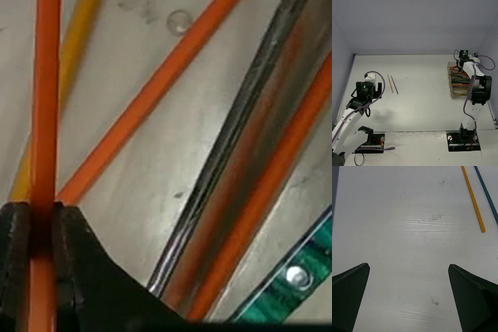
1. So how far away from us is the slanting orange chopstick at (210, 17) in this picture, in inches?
8.1 inches
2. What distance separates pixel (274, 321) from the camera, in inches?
8.3 inches
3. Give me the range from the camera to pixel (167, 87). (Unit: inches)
8.5 inches
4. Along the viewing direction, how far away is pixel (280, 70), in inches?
7.8 inches
